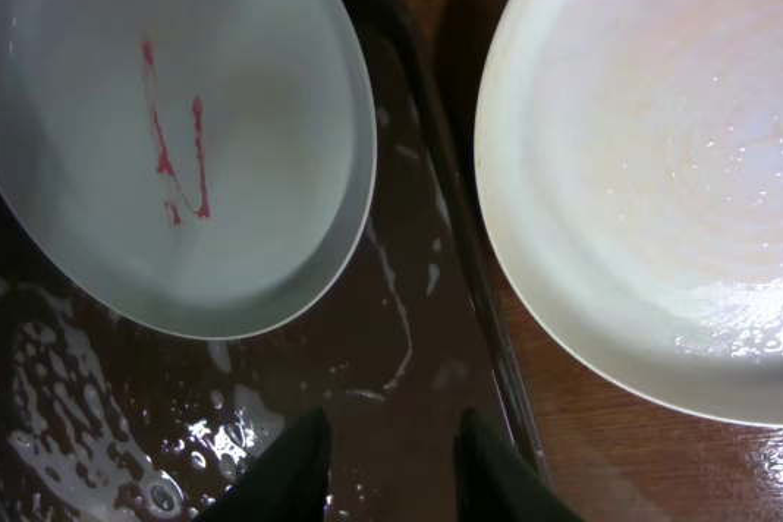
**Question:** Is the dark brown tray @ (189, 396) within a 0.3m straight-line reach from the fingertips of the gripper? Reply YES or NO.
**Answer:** YES

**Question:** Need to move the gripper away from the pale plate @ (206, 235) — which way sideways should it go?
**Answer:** right

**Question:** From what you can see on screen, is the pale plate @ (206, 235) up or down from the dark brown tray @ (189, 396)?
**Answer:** up

